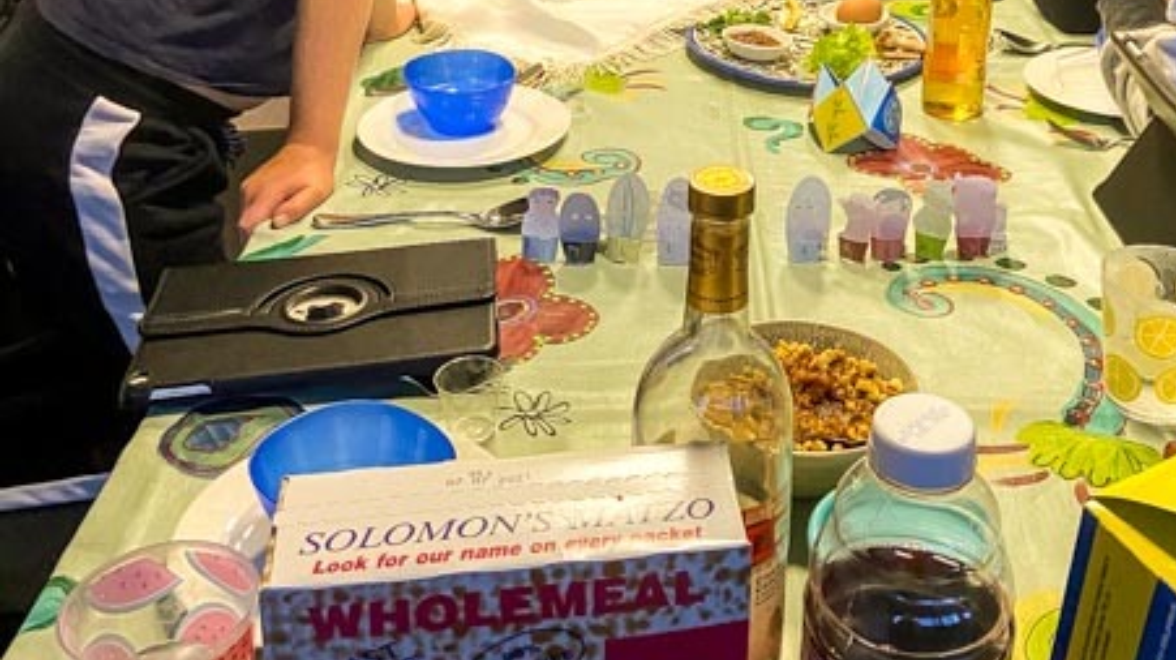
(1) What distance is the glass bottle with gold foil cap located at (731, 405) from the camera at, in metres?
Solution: 1.128 metres
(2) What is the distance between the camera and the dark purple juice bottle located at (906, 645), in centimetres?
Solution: 105.3 centimetres
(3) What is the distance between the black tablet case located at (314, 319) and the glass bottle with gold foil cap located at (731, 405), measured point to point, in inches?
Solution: 16.1 inches
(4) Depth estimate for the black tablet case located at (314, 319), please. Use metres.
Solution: 1.432 metres
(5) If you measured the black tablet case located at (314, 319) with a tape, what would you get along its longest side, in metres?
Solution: 0.234 metres
